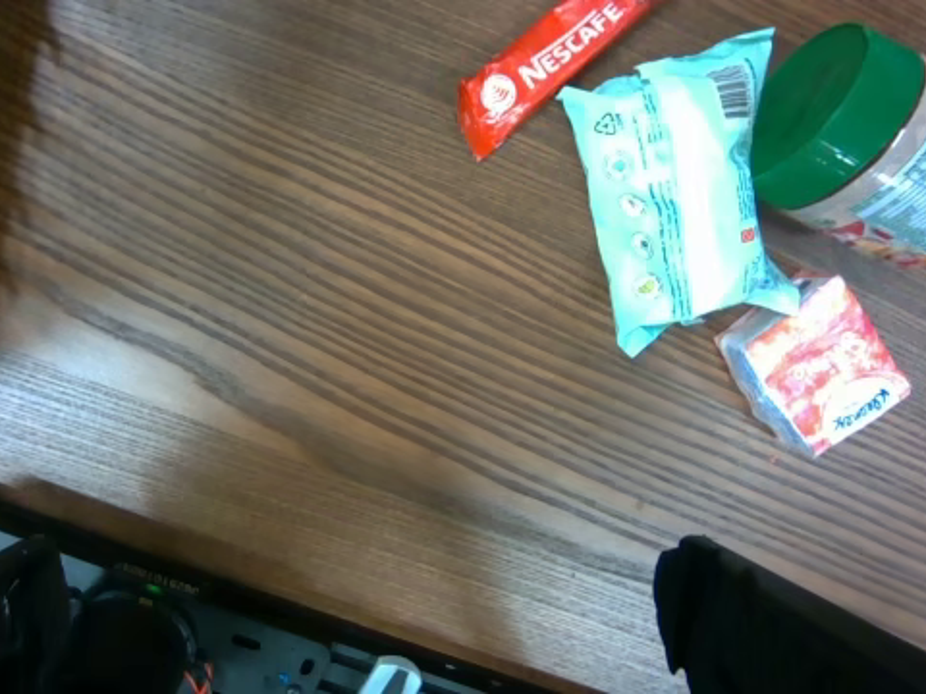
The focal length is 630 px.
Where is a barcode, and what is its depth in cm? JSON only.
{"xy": [730, 78], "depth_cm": 24.3}
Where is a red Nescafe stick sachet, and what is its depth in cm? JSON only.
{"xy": [525, 76], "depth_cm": 26.4}
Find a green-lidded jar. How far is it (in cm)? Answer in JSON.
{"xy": [867, 155], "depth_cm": 22.1}
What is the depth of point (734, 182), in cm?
24.2
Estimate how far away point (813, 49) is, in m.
0.242
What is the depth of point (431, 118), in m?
0.279
